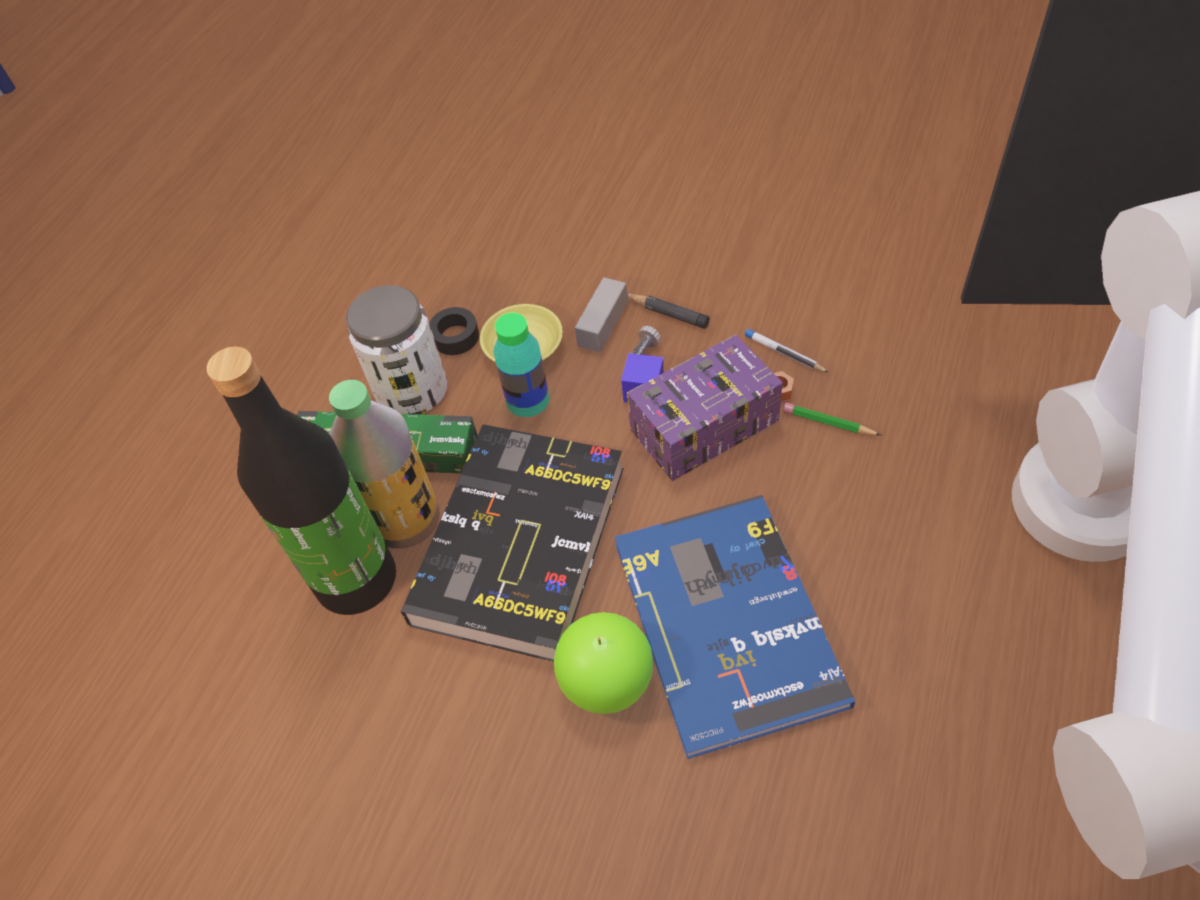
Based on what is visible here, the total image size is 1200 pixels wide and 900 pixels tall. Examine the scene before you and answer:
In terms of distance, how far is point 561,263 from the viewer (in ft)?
3.703

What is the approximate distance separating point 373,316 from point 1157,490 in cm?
65.5

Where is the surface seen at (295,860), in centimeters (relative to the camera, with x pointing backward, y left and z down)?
(-77.6, 23.5, 31.6)

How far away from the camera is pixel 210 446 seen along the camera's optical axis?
1018 mm

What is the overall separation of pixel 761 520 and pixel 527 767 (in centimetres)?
29.4

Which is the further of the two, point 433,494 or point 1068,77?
point 433,494

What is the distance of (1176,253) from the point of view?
622 mm

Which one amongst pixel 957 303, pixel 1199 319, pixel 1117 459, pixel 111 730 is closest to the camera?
pixel 1199 319

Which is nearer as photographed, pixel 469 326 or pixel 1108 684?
pixel 1108 684

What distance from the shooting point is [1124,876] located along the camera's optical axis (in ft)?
1.913

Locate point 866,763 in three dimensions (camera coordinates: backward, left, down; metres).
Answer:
(-0.783, -0.207, 0.244)

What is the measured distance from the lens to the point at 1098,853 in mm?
608

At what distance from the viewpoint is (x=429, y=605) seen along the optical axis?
860mm

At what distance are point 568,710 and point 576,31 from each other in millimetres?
969

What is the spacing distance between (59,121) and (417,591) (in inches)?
37.29

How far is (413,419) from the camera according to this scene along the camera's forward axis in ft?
3.188

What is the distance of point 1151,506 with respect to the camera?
617 millimetres
